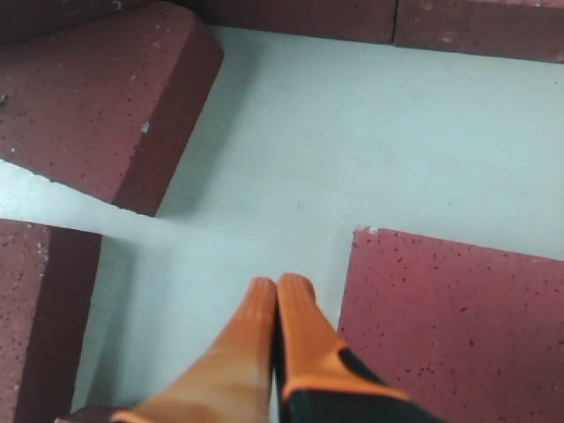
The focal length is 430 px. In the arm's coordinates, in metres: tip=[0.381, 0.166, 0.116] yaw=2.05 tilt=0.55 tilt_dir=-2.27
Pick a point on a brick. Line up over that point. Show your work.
Brick: at (107, 94)
Spot straight below the gripper: (327, 283)
Error right in the image ~ -0.120 m
Error up in the image ~ 0.104 m
Image right, in the arm's axes = (cos(yaw), sin(yaw)) = (cos(2.05), sin(2.05)) = (-0.461, 0.887)
Image up, in the arm's axes = (-sin(yaw), cos(yaw)) = (-0.887, -0.461)
Move = error right * image right + error up * image up = -0.120 * (-0.461, 0.887) + 0.104 * (-0.887, -0.461) = (-0.037, -0.154) m
New position = tip + move = (0.381, 0.166) + (-0.037, -0.154) = (0.344, 0.012) m
Length of the move = sqrt((-0.037)**2 + (-0.154)**2) = 0.158 m
Lined up to begin with (within 0.02 m)? 0.158 >= 0.02, so no
